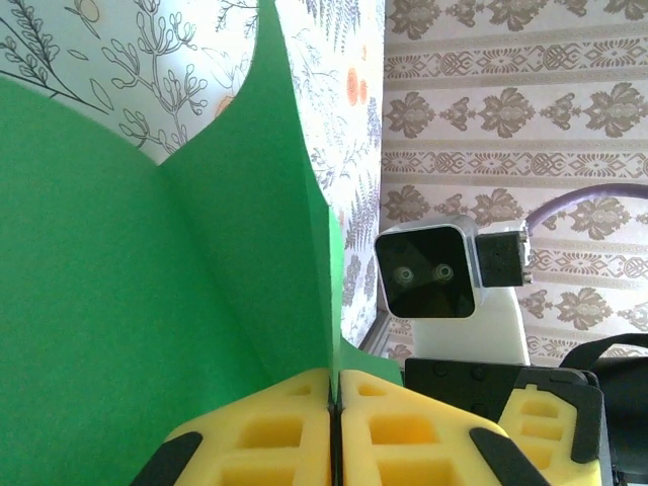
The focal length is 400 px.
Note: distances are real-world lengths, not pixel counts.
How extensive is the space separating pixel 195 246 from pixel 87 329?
5.1 centimetres

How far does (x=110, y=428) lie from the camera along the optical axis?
123 millimetres

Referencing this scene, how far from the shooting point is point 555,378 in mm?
134

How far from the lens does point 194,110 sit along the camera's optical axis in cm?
17.7

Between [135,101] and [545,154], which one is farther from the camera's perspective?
[545,154]

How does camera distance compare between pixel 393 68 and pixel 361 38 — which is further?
pixel 393 68

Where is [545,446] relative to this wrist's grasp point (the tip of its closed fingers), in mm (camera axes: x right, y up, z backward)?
(56, -19, -10)

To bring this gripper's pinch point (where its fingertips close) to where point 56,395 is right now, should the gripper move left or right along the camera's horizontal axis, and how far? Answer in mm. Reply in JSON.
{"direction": "left", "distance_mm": 78}

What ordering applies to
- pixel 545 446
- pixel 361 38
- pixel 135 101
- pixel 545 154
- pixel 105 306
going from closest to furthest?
1. pixel 545 446
2. pixel 105 306
3. pixel 135 101
4. pixel 361 38
5. pixel 545 154

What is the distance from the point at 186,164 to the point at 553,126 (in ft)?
1.816

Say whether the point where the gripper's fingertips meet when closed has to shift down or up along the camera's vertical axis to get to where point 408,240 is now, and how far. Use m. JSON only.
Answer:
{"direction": "up", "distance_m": 0.036}

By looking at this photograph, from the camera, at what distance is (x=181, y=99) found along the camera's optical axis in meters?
0.168

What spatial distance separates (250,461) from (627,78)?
0.639 metres

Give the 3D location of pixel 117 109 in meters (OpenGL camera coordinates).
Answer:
(-0.074, 0.047, -0.139)

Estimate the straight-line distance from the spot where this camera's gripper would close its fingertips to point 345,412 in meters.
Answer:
0.025

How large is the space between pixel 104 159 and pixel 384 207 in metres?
0.547

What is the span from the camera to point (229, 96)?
20.0 centimetres

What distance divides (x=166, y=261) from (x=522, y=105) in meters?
0.558

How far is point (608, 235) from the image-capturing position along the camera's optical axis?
536 millimetres

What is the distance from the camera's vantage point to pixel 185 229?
155 millimetres

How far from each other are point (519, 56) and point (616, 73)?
0.119 m

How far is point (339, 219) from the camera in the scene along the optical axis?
38.7 cm

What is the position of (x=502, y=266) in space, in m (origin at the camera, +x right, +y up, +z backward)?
(0.071, -0.009, -0.160)

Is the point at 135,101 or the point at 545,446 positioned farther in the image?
the point at 135,101

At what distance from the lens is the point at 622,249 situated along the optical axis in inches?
20.99

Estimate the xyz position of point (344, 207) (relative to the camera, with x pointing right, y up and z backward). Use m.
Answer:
(0.017, 0.037, -0.398)

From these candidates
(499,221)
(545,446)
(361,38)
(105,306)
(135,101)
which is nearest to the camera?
(545,446)
